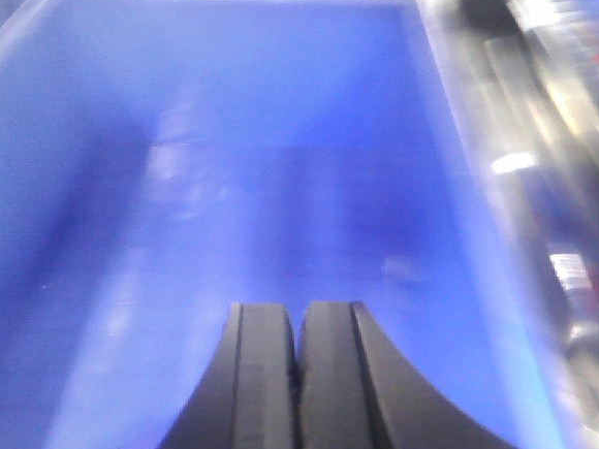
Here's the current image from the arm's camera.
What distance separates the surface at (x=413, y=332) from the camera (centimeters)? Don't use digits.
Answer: forty centimetres
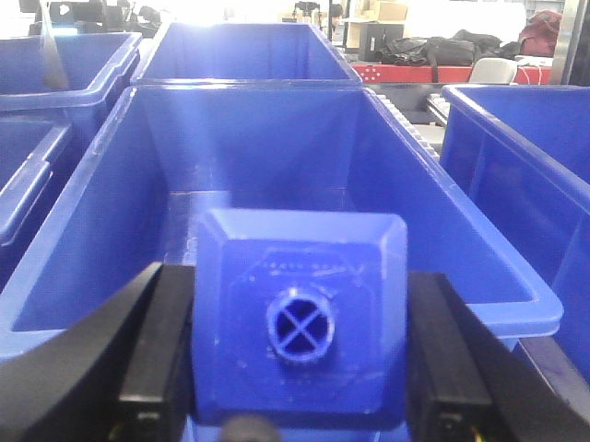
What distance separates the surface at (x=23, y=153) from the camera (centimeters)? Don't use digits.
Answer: fifty-four centimetres
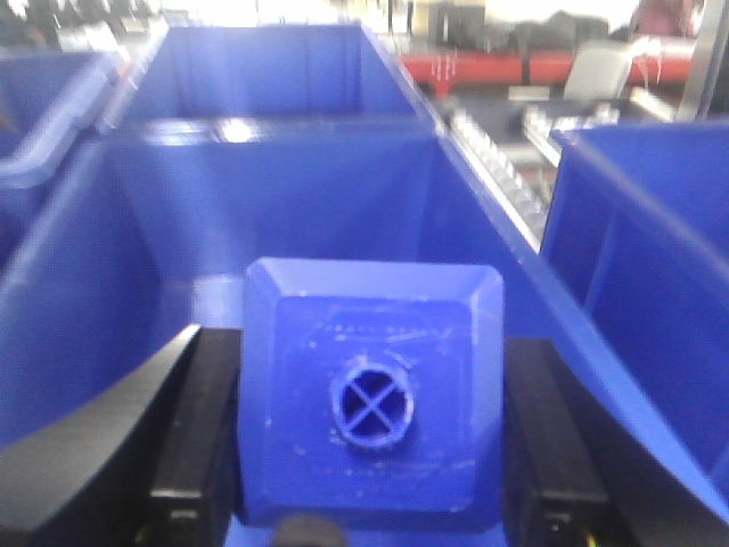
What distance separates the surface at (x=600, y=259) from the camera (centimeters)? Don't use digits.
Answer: fifty-three centimetres
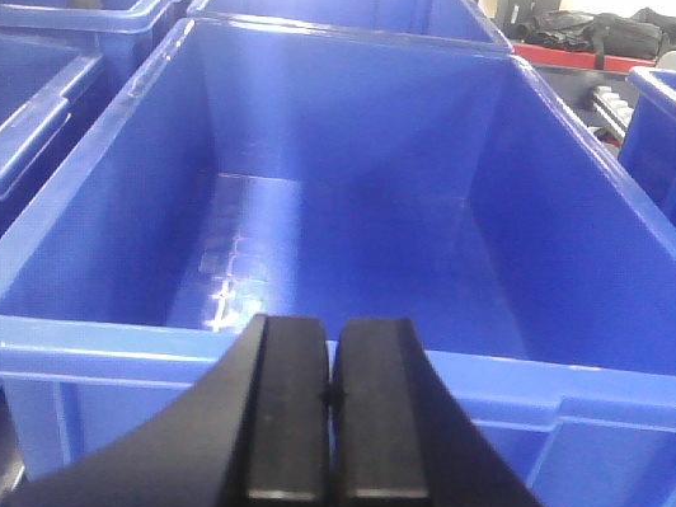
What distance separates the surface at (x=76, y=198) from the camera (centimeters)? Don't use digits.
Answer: thirty-three centimetres
